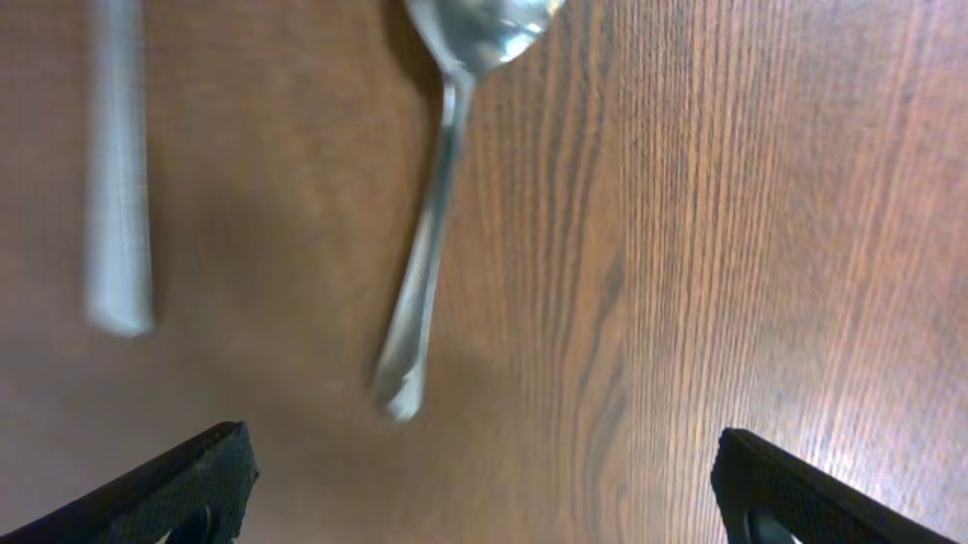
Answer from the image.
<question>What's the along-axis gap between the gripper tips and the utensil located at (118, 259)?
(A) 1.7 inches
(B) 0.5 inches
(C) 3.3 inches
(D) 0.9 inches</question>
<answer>C</answer>
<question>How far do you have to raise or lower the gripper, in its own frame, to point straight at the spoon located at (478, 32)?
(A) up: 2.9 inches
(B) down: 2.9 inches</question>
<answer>A</answer>
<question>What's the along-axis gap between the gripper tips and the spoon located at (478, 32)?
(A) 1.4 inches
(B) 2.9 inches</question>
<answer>B</answer>
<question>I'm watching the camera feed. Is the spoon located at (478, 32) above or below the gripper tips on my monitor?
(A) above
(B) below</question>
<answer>A</answer>
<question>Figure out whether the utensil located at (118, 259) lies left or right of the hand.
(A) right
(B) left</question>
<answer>B</answer>
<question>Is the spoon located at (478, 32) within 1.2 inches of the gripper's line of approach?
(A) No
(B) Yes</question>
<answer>A</answer>
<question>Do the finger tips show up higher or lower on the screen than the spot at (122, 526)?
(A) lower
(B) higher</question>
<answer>B</answer>
